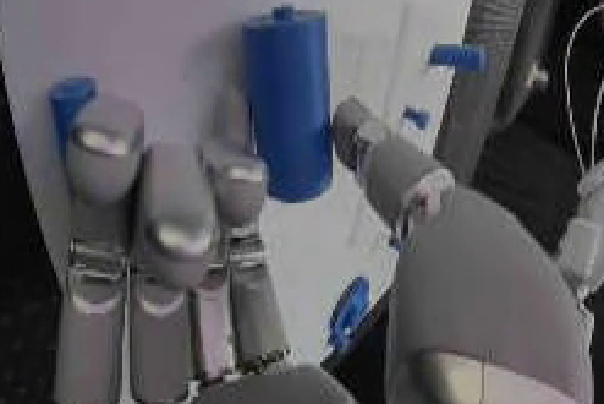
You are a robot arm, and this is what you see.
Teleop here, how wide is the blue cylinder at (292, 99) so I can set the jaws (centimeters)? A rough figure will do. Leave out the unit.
3
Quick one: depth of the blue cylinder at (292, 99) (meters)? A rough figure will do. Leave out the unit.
0.12
